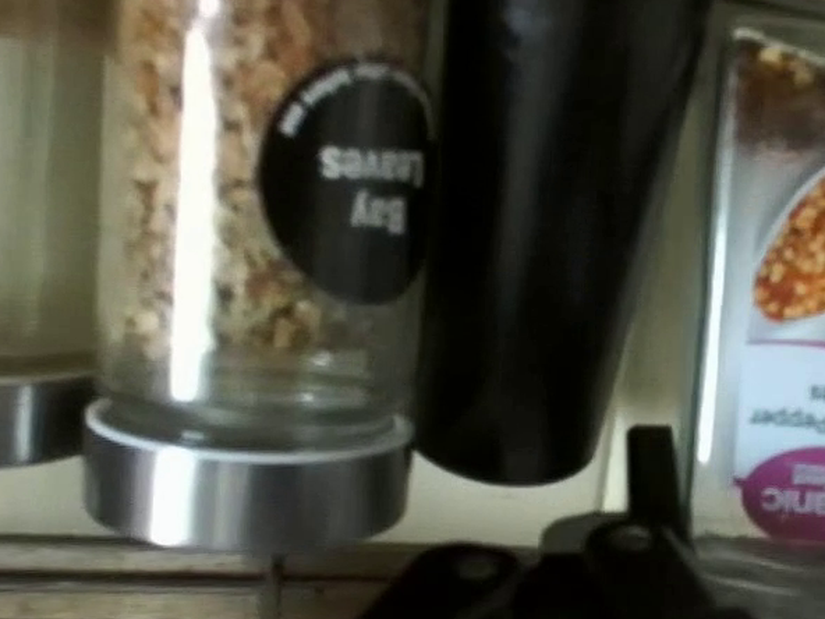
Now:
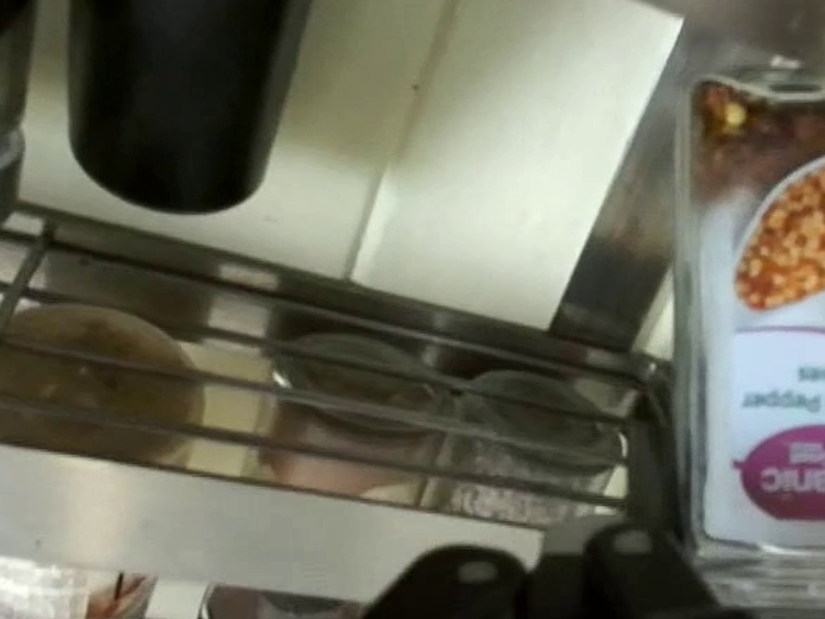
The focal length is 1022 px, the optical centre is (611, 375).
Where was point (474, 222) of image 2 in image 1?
hidden
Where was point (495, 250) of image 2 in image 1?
hidden
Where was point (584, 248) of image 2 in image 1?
out of view
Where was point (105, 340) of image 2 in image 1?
out of view
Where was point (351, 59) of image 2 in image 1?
hidden
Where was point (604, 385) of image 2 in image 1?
out of view
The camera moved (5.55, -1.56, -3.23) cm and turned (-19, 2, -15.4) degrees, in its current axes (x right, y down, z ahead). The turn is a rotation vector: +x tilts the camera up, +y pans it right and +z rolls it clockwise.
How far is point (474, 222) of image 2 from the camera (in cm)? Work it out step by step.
Match in image 1: hidden, so can't triangulate
Depth by eye ~ 25.3 cm
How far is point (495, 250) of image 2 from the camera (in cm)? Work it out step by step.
Match in image 1: hidden, so can't triangulate
Depth by eye ~ 25.8 cm
